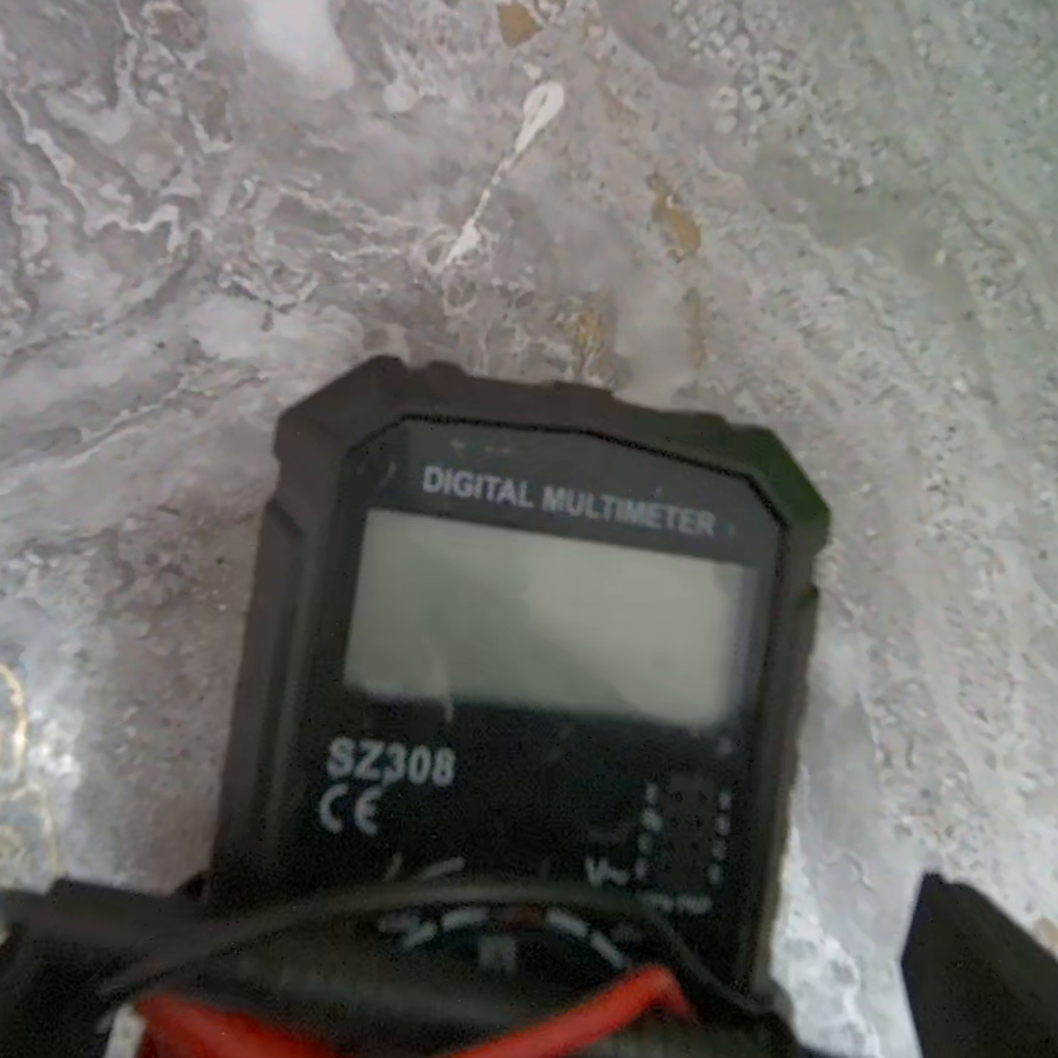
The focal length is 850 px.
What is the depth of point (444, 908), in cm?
8.4
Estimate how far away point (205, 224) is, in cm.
10.9
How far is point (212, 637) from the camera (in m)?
0.113
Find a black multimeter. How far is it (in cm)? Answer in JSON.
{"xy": [534, 580], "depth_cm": 9.0}
